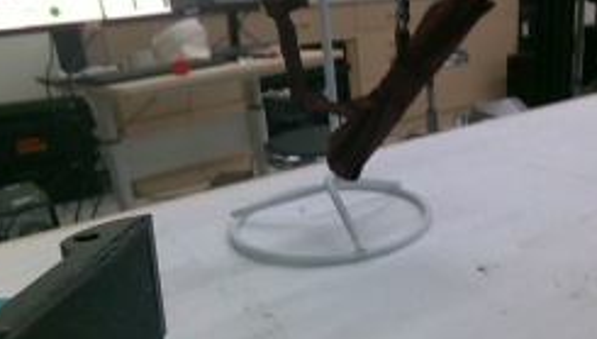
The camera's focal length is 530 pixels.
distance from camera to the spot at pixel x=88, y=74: 5 ft
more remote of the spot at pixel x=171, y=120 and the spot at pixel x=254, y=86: the spot at pixel x=171, y=120
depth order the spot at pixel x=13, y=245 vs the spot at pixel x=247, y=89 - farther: the spot at pixel x=247, y=89
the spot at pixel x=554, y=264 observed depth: 1 ft
